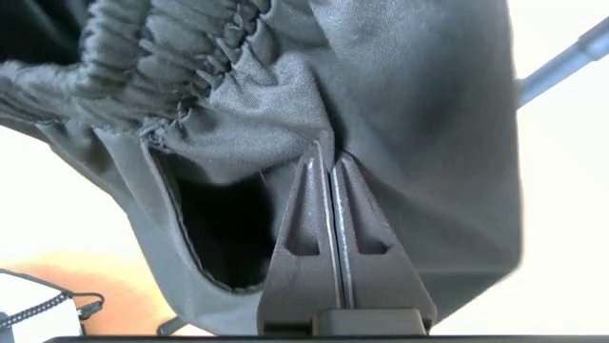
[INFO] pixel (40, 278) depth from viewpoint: 72 cm.
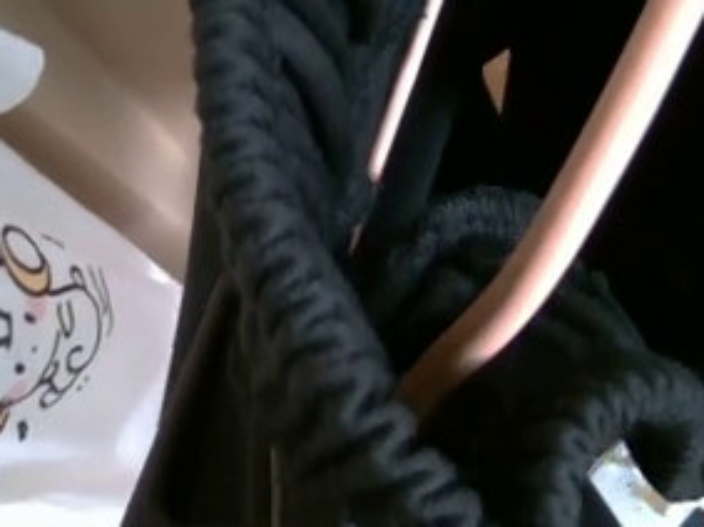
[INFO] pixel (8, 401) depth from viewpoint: 54 cm.
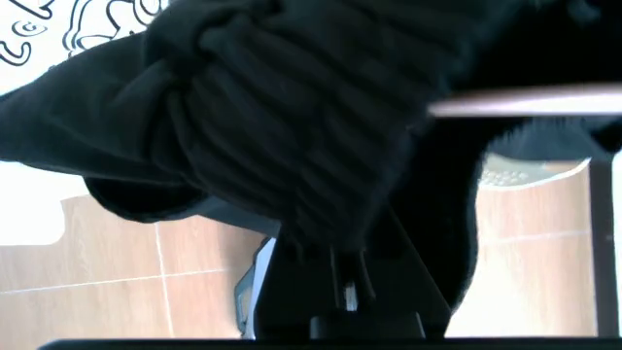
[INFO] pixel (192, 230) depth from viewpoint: 126 cm.
